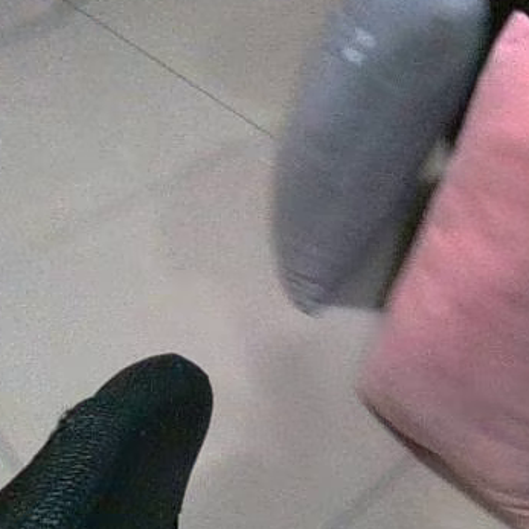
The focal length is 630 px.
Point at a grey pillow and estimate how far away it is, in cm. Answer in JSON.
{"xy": [389, 80], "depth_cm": 55.9}
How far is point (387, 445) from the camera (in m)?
0.681
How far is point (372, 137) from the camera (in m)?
0.613
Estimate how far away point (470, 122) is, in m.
0.554
